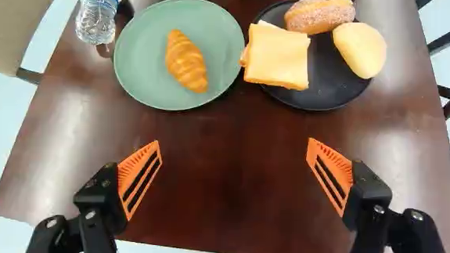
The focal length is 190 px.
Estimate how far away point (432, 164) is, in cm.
31.2
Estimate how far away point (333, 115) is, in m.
0.343
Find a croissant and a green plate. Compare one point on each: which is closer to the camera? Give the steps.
Croissant: at (186, 61), depth ~ 33.0 cm
Green plate: at (139, 70), depth ~ 36.8 cm
Compare the depths: 33.0 < 36.8
Closer to the camera: croissant
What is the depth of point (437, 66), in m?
1.182
